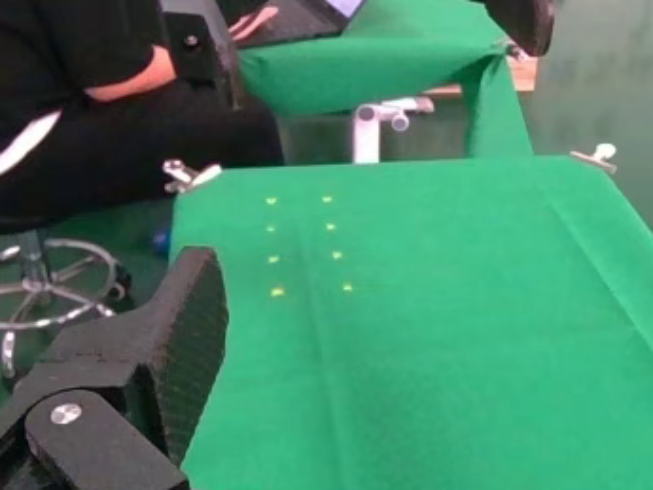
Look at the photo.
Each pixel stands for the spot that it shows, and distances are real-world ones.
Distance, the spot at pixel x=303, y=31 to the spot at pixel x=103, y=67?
1.4 feet

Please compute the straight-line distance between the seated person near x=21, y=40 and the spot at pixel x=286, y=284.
2.2 feet

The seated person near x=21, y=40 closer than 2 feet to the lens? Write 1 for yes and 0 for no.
0

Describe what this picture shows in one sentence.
A view past dark gripper fingers shows a table covered in green cloth with two columns of small yellow marks, while a person in black clothing sits near a laptop in the background.

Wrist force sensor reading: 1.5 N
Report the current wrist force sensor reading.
The wrist force sensor reads 1.5 N.

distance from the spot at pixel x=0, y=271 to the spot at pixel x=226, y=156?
2.4 feet

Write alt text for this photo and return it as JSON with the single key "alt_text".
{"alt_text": "Black gripper fingers above a clipped green tablecloth dotted with small yellow marks, with someone seated behind it"}

